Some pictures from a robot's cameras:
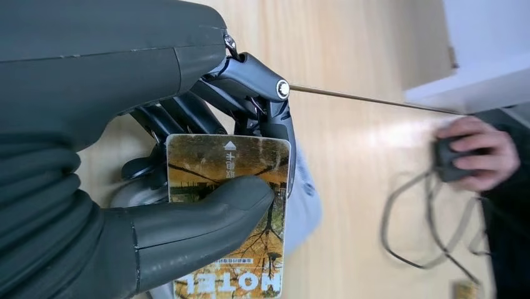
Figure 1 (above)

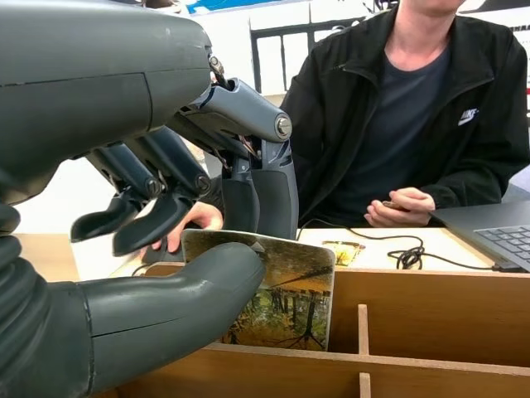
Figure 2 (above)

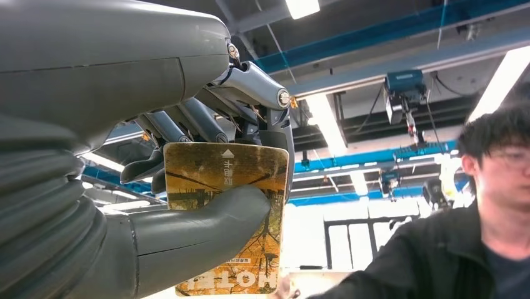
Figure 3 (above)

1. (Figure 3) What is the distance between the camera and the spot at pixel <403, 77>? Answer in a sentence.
That's 2310 millimeters.
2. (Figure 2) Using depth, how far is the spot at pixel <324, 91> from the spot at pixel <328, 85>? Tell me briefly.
About 15 millimeters apart.
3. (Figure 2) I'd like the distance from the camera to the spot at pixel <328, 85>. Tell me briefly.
Roughly 759 millimeters.
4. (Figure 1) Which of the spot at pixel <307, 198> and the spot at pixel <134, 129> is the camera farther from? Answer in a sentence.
The spot at pixel <307, 198> is more distant.
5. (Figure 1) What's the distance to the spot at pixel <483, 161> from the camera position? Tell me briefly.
Maybe 362 millimeters.
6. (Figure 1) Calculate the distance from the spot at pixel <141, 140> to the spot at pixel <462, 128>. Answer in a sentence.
They're about 415 millimeters apart.
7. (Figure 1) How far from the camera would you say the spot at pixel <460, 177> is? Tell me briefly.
379 millimeters.
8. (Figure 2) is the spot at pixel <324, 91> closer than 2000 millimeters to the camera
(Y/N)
Y.
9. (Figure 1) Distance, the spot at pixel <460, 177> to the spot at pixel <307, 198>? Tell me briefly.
Estimated: 296 millimeters.
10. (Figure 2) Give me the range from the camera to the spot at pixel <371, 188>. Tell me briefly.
Depth: 820 millimeters.
